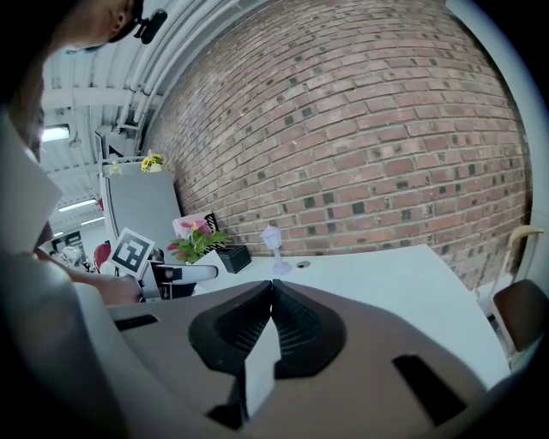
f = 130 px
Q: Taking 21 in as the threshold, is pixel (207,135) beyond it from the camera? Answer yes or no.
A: Yes.
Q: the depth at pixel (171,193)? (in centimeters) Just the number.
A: 89.0
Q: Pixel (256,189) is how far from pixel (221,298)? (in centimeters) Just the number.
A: 58.3
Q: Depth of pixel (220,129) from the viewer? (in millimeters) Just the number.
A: 639
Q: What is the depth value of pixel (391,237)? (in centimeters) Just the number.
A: 39.2
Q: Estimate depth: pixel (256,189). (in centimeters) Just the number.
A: 62.0
